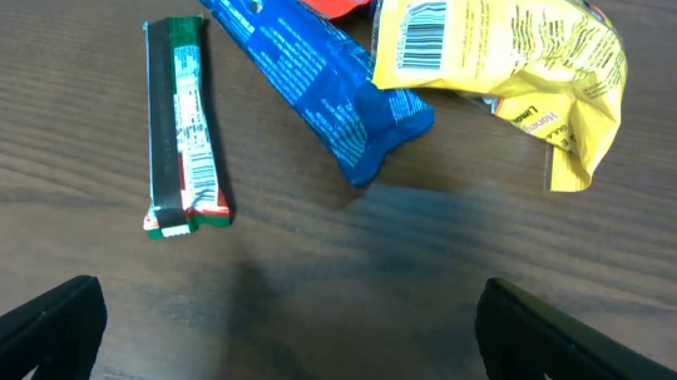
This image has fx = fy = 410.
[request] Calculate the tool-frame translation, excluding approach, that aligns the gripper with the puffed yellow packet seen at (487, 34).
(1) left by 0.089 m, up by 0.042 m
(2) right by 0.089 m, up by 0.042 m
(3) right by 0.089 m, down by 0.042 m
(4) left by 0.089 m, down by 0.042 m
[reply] (2) right by 0.089 m, up by 0.042 m
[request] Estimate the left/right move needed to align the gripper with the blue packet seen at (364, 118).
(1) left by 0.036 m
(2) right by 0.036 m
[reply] (2) right by 0.036 m
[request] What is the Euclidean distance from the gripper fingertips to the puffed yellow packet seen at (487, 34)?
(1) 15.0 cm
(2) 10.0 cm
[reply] (1) 15.0 cm
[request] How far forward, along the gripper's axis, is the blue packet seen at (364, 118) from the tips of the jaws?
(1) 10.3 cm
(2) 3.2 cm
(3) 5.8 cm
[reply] (1) 10.3 cm
